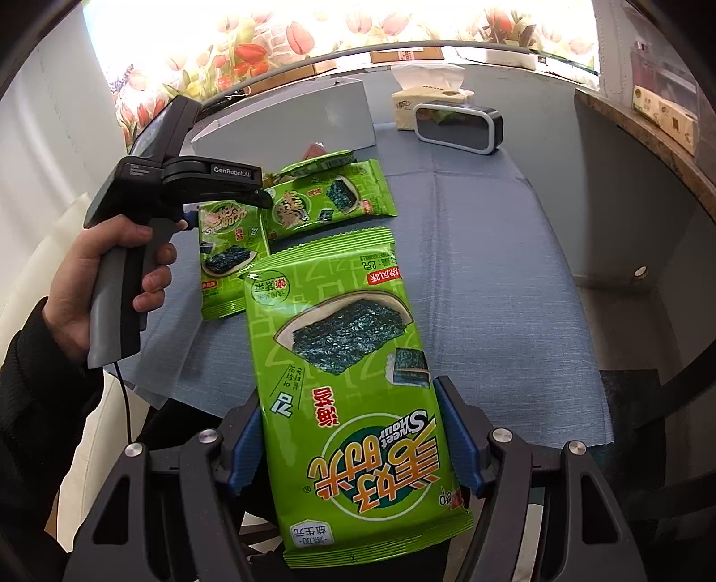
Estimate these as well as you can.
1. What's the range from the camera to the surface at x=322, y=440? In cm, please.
9.2
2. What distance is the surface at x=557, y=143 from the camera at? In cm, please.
45.8
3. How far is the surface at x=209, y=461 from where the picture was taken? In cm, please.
6.4
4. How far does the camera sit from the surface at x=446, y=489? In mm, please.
83
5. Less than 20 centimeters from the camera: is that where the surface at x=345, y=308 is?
yes
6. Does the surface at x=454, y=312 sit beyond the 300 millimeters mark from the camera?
no
